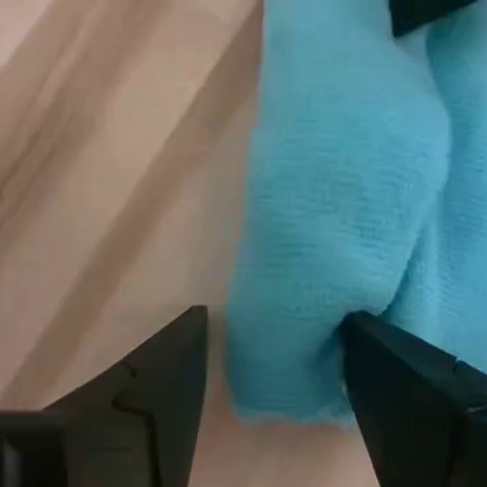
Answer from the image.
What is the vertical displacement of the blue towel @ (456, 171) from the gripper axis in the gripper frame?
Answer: 3.2 cm up
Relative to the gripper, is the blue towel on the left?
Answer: no
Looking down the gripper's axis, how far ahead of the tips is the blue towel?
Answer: 2.6 cm
